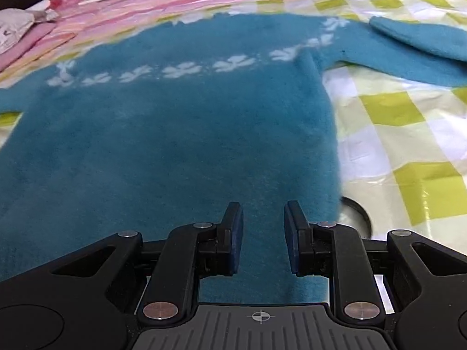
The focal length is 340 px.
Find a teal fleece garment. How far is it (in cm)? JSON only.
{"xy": [170, 123], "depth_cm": 34.3}
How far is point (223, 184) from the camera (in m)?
0.266
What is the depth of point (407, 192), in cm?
23.9
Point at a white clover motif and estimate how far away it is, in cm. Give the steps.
Position in the image: (229, 65)
Endpoints: (214, 68), (250, 58)
Apparent span = √((250 - 214)² + (68 - 58)²) = 37 px
True span ≈ 4.7 cm
Distance = focal length · true span / apparent span = 340 · 4.7 / 37 = 43.2 cm
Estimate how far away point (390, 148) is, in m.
0.279
